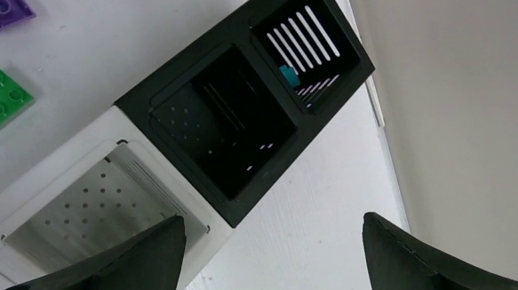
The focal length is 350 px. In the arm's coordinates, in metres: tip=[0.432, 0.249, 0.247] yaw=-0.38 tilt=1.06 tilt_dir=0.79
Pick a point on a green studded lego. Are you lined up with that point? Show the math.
Green studded lego: pixel (14, 98)
Where the gripper would land if lowered straight down: (200, 215)
Gap right in the picture ≈ -0.104 m
Gap up in the picture ≈ 0.087 m
Picture right, in the arm's axes = (cos(yaw), sin(yaw)) = (cos(-0.38), sin(-0.38)) = (0.929, -0.371)
Picture up, in the arm's axes = (-sin(yaw), cos(yaw)) = (0.371, 0.929)
Move = gap right * picture right + gap up * picture up = -0.104 * (0.929, -0.371) + 0.087 * (0.371, 0.929) = (-0.064, 0.119) m
New position = tip + move = (0.432, 0.249) + (-0.064, 0.119) = (0.368, 0.368) m
Distance to move = sqrt((-0.064)^2 + 0.119^2) = 0.135 m
Lined up (within 0.02 m)? 0.135 >= 0.02, so no
